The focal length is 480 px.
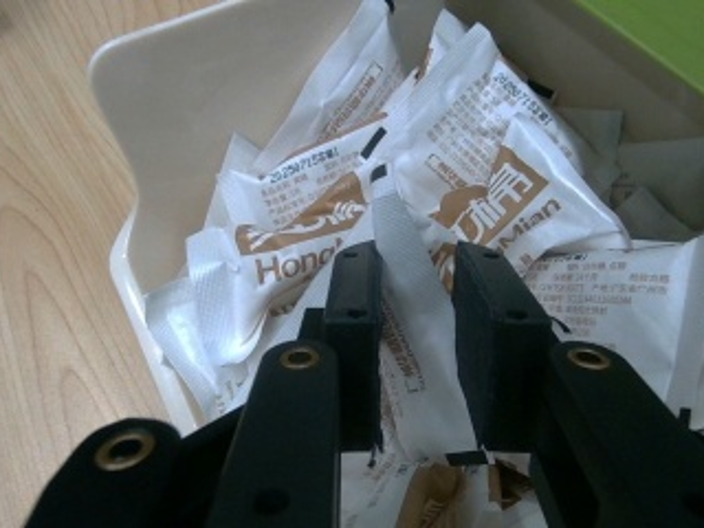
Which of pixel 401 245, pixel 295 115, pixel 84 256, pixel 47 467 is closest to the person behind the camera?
pixel 401 245

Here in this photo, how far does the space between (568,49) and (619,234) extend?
2.37 inches

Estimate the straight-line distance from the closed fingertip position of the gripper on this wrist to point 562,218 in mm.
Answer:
47

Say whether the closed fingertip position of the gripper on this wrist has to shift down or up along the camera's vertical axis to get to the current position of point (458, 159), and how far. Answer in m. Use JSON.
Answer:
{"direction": "up", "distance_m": 0.036}

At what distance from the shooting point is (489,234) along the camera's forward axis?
4.90 inches

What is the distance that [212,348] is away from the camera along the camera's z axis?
4.32 inches

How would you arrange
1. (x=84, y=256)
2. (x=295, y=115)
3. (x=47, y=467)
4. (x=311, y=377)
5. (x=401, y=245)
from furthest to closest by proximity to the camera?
(x=84, y=256)
(x=47, y=467)
(x=295, y=115)
(x=401, y=245)
(x=311, y=377)

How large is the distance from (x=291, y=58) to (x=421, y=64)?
3.8cm

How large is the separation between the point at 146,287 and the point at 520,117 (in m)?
0.121

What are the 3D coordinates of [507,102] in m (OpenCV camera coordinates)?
(0.044, -0.046, 0.133)

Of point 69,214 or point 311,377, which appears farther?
point 69,214

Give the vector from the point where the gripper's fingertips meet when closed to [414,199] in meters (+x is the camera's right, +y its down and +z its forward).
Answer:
(0.005, -0.025, 0.025)

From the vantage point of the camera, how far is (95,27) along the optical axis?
0.287m

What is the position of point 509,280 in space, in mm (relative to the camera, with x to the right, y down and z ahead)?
(28, 3, 83)

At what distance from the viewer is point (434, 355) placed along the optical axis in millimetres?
92

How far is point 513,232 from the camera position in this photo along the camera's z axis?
4.86 inches

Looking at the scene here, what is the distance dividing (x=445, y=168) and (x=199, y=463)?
0.335 feet

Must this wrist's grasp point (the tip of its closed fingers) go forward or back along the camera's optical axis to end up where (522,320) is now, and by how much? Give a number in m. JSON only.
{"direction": "back", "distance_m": 0.037}

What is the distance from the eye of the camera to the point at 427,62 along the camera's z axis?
138mm

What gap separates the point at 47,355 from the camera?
18.9 centimetres

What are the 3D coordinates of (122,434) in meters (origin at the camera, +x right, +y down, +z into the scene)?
(-0.028, 0.021, 0.060)

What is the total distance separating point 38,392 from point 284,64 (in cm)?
15.1

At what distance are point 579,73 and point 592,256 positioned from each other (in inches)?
2.39

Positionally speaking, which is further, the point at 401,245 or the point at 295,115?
the point at 295,115

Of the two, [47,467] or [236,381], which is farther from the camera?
[47,467]

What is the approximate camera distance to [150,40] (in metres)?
0.109

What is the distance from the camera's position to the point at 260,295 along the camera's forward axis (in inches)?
4.24
